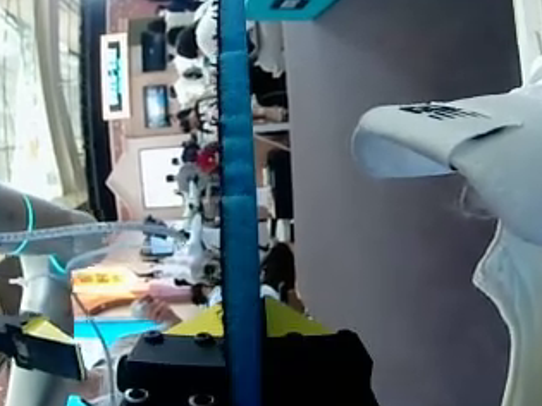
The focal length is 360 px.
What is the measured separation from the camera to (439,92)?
0.31m

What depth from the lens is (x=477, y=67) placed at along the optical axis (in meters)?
0.25

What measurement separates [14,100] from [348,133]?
6.58 m

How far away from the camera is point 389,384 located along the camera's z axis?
1.484 feet

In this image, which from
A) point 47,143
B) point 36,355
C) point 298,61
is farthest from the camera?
point 47,143

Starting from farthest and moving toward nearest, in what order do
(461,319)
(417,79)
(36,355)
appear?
(417,79) > (461,319) > (36,355)

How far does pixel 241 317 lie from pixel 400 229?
0.38 metres

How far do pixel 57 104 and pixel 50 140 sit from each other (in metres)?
0.73

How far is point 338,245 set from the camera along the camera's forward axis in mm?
635

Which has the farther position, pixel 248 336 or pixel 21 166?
pixel 21 166

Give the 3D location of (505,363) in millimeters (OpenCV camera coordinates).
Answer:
(198, 141, 239)

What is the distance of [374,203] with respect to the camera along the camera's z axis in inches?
18.89

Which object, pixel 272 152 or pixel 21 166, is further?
pixel 21 166

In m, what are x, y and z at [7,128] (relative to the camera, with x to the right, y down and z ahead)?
(-4.523, -1.179, 4.939)

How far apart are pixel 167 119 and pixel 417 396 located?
636.5 centimetres

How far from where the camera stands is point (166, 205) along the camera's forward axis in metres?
6.68

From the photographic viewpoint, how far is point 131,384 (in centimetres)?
7.1

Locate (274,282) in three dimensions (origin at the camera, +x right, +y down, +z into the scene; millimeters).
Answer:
(29, 594, 2641)

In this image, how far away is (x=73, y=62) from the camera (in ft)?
19.19

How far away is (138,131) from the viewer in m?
6.30

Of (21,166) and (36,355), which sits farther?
(21,166)

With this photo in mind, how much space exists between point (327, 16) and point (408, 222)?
36.2 cm

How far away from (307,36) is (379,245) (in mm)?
430
